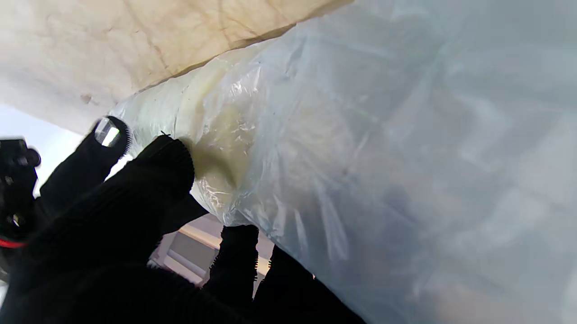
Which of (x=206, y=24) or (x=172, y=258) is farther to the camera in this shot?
(x=172, y=258)

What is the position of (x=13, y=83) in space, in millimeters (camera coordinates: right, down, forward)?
(-417, -135, 372)

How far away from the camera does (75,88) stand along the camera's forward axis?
0.304 metres

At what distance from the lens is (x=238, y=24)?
4.91 inches

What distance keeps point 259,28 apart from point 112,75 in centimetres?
19.0

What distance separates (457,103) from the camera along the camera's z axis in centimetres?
6.9

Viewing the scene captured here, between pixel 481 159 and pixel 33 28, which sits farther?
pixel 33 28

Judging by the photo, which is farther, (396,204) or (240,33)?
(240,33)

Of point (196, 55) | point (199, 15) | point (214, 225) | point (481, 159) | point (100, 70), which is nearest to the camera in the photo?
point (481, 159)

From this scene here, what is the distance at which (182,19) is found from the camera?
5.25 inches

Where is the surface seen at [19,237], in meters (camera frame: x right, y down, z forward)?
(-0.200, 0.051, 0.184)

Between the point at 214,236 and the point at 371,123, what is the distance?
0.647 m

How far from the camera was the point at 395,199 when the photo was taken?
0.250 feet

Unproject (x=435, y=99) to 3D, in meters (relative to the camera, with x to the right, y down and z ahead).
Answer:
(0.045, -0.021, 0.072)

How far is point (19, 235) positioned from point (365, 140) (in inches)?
10.13

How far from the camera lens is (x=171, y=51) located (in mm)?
166

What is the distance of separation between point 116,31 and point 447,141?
202 mm

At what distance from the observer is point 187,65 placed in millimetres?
177

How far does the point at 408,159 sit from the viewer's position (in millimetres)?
75

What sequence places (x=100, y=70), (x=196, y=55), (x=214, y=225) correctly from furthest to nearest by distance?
(x=214, y=225)
(x=100, y=70)
(x=196, y=55)

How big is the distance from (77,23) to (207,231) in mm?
594

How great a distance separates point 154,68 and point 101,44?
1.58 inches

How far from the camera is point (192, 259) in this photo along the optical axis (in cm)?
67.6
